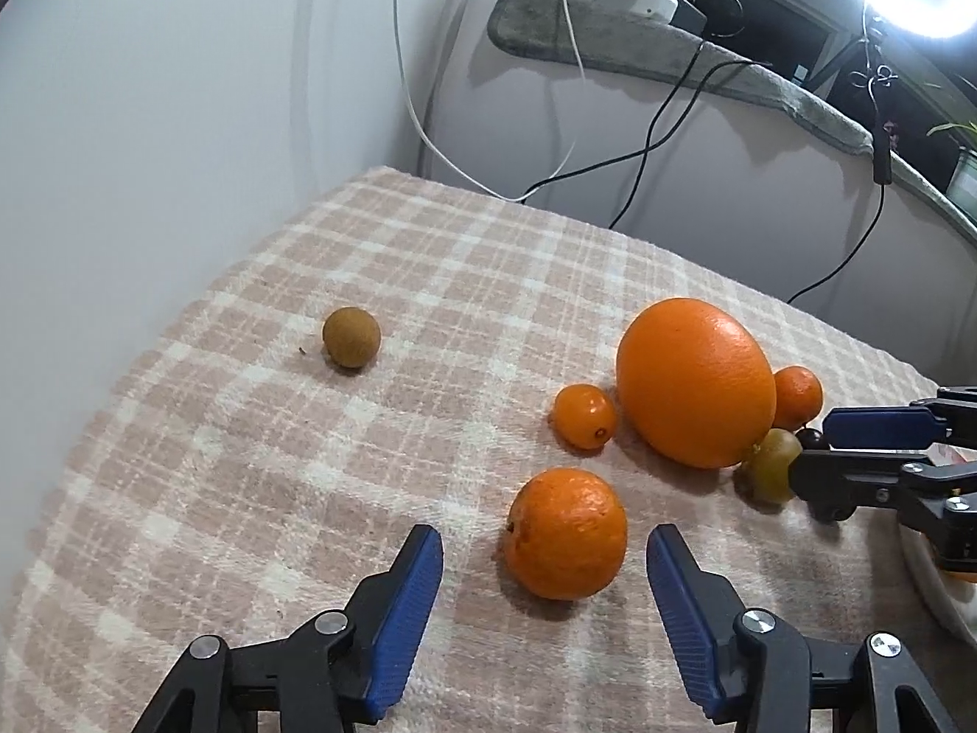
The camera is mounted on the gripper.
1. Can you tell how far the mandarin is from the camera (inches)? Round it.
5
2. Can the hand, opened 0.9 in, get around the mandarin?
no
3. Tell me the distance between the checked cloth at (259, 444) and the lone brown fruit at (353, 336). In inches, please. Round it.
2
4. Which one is closer up, the checked cloth or the grey ledge?
checked cloth
